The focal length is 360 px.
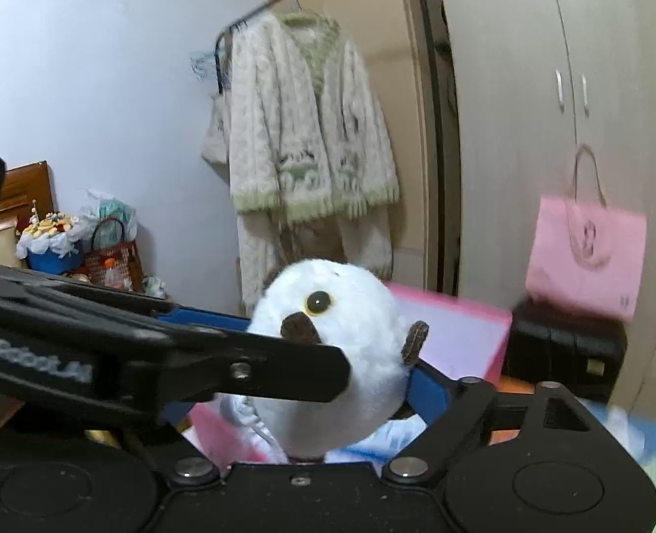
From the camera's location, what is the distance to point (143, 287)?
116.8 centimetres

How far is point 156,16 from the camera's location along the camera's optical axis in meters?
1.144

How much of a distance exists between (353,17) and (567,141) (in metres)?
0.888

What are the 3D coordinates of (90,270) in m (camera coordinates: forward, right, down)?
(1.080, -0.826, 0.006)

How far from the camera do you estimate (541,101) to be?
0.793 metres

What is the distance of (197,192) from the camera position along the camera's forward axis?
4.835 ft

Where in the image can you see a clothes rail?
(435, 86)

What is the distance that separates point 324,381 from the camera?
0.109 meters

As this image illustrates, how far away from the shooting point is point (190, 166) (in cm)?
142.5

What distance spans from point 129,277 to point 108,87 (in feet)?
2.496

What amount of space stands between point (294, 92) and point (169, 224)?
79.6 cm

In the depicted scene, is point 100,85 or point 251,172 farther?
point 100,85

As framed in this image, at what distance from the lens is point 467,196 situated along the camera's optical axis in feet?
3.361

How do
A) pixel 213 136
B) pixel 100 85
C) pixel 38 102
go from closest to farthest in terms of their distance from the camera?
pixel 38 102 → pixel 100 85 → pixel 213 136

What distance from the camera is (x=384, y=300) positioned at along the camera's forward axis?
14.2 cm

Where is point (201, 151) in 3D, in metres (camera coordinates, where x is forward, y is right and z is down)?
(1.442, -0.532, -0.496)

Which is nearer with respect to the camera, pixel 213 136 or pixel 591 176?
pixel 591 176

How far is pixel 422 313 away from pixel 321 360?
1.160 ft
